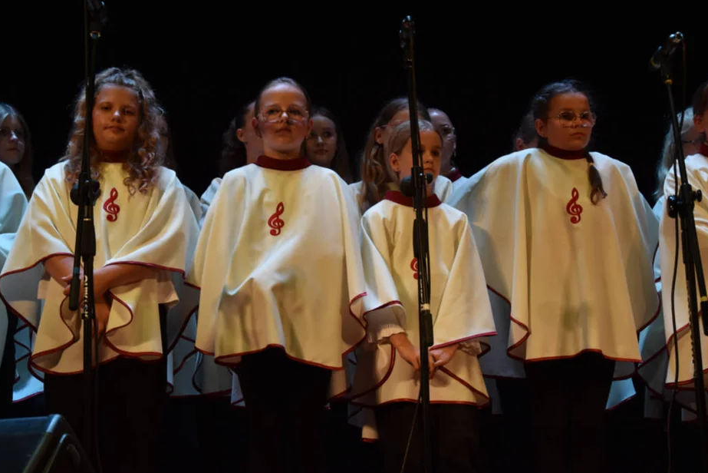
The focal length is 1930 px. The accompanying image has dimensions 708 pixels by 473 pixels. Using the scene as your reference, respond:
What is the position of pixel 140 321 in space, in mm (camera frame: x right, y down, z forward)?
(-740, 294, 6704)

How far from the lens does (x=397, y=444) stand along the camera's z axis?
6.76 m

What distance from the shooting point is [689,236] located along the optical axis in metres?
6.00

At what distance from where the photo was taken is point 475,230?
7998 millimetres

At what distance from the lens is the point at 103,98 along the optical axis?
286 inches

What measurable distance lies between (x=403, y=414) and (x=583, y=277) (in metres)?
1.06

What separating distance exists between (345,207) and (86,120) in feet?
5.34

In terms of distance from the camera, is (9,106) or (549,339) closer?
(549,339)

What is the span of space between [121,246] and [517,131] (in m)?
3.24

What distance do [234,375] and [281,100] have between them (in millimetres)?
1119

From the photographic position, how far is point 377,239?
7.19m

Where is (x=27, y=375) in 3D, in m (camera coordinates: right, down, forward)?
(-1.36, 0.58, 8.03)

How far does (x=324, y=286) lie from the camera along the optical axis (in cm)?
694

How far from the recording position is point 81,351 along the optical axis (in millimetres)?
6660

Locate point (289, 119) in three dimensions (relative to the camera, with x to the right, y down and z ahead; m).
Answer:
(-0.24, -0.44, 7.29)

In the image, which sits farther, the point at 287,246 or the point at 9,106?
the point at 9,106

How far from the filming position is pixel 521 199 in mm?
7741

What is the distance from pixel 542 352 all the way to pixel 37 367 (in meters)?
1.86

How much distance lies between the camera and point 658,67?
6489 mm

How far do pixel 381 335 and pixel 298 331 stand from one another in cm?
30
